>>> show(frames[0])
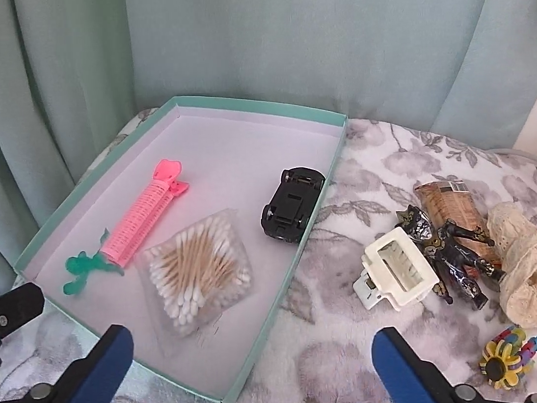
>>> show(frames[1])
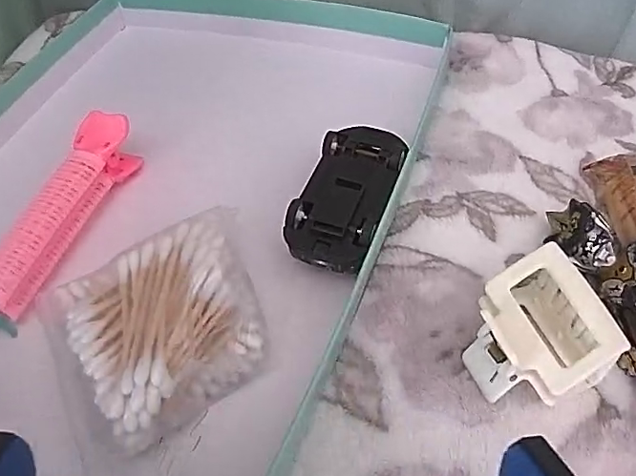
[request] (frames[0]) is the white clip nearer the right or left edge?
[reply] right
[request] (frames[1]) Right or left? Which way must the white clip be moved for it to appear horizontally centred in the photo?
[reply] left
